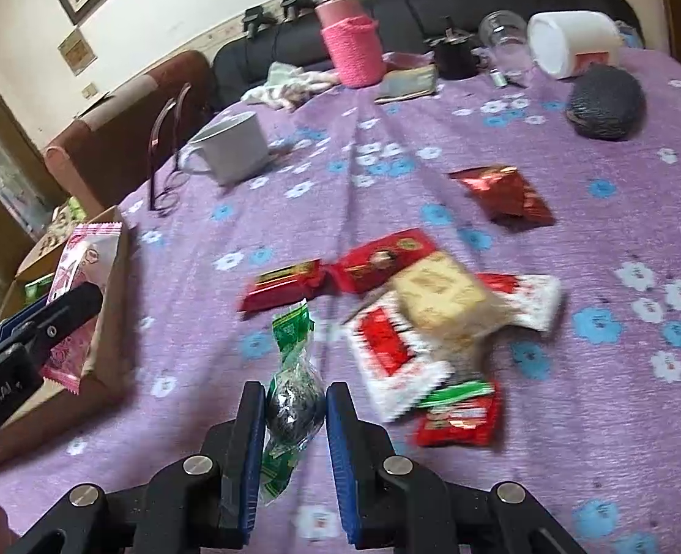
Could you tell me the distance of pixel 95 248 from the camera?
0.566 feet

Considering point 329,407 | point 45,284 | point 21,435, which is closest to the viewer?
point 329,407

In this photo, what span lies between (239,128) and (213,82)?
157.4 centimetres

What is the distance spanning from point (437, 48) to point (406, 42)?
967mm

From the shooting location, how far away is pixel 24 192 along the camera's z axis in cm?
237.6

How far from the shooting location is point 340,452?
8.7cm

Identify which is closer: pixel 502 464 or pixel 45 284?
pixel 502 464

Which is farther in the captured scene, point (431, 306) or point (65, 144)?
point (65, 144)

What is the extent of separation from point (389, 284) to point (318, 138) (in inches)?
11.08

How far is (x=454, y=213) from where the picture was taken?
0.256m

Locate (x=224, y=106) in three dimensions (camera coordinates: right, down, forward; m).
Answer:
(-0.527, -0.816, 1.593)

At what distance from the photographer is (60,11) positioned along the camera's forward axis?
1486 mm

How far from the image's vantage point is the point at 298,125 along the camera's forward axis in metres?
0.492

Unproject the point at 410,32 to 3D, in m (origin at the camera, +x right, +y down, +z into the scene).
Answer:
(0.294, -0.925, 1.193)

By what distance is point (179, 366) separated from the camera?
0.242m

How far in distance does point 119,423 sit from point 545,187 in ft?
1.162

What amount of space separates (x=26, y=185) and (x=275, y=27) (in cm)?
267.3

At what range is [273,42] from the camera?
1.388 meters

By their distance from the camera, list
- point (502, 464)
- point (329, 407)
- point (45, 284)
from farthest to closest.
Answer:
point (45, 284), point (502, 464), point (329, 407)

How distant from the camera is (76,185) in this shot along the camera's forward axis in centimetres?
119.3

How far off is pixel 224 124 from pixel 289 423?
0.421 metres

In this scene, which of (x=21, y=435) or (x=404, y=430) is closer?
(x=404, y=430)

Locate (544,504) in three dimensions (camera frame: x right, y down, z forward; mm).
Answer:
(88, 90, 117)
